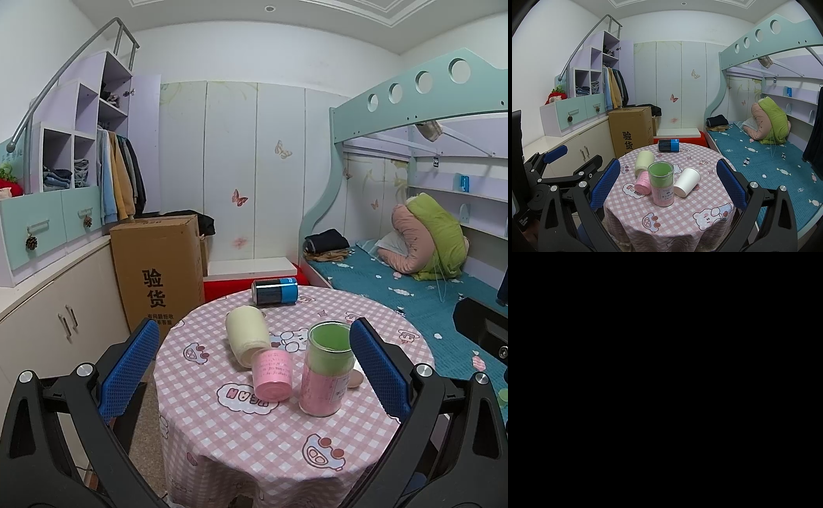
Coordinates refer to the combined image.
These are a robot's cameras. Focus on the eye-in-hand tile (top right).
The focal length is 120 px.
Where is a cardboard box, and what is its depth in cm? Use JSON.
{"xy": [631, 130], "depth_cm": 126.7}
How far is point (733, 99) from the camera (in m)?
1.76
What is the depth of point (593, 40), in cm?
106.0
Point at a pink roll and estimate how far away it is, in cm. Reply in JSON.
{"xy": [643, 182], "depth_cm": 34.5}
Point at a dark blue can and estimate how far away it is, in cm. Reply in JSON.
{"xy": [668, 145], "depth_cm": 61.6}
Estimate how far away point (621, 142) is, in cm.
133.1
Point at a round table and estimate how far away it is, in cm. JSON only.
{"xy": [679, 213], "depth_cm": 27.6}
